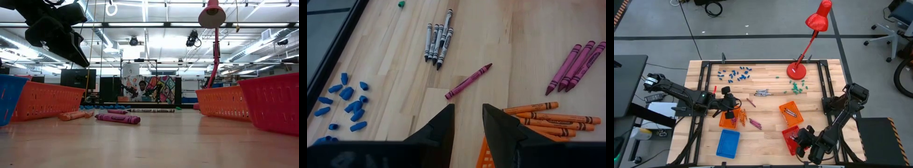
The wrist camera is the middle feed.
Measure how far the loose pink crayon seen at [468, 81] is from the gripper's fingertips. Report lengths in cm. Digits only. 13.4
